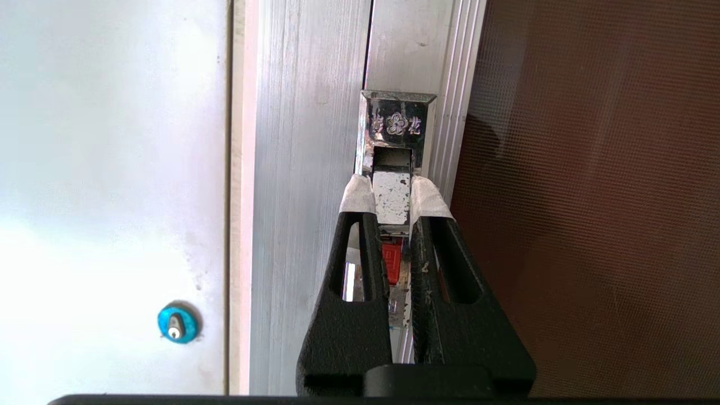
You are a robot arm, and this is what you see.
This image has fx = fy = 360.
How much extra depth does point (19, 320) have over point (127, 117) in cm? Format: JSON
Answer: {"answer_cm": 8.8}
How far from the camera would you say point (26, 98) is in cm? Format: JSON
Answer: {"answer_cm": 35.4}
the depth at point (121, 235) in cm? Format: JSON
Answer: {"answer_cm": 39.3}
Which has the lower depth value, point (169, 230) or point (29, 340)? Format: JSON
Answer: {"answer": "point (169, 230)"}
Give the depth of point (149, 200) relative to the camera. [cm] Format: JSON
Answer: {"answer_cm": 37.7}
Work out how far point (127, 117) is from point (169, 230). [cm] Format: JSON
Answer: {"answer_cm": 12.0}
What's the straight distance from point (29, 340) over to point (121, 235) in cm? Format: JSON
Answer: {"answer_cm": 20.8}
